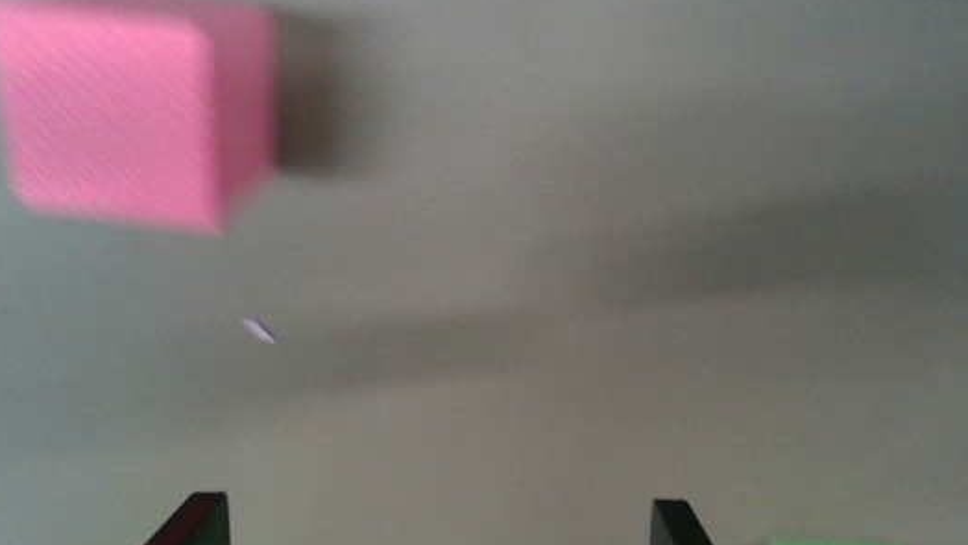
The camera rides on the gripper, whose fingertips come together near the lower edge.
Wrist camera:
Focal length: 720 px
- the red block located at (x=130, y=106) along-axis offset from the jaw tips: 43 millimeters
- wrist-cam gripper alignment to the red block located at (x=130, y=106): 89 millimeters left; 102 millimeters up
